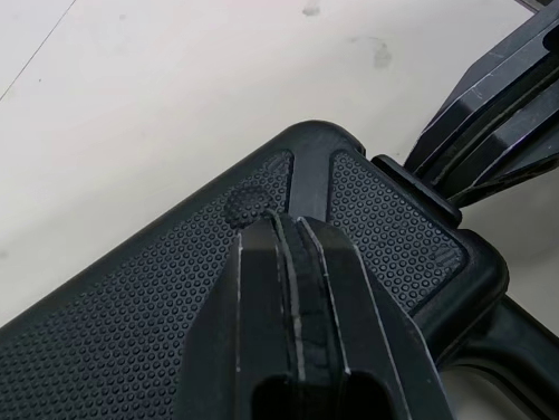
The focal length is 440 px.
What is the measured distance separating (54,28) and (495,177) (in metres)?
0.243

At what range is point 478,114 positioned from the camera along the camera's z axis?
11.6 cm

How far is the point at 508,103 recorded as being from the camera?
0.116 metres

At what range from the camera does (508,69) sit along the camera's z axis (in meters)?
0.117

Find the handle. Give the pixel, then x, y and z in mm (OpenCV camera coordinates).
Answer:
(548, 360), at (61, 34, 98)

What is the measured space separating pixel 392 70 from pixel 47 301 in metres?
0.153

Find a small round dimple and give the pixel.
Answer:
(249, 203)

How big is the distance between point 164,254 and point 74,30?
19.1 cm

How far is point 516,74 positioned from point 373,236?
0.059 meters

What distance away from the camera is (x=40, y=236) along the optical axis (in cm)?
17.2

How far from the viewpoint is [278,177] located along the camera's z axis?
11.6 centimetres

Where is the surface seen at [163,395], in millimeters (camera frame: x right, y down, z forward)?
(-24, 38, 89)

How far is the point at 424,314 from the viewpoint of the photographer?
0.303 feet

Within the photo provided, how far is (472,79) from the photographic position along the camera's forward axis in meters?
0.122

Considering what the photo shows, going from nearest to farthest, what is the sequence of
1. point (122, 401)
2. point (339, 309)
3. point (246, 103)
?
point (339, 309) < point (122, 401) < point (246, 103)

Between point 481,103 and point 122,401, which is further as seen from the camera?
point 481,103

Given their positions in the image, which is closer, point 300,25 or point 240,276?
point 240,276

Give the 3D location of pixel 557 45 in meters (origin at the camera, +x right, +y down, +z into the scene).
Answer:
(0.075, -0.044, 0.118)

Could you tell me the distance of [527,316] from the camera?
0.341ft
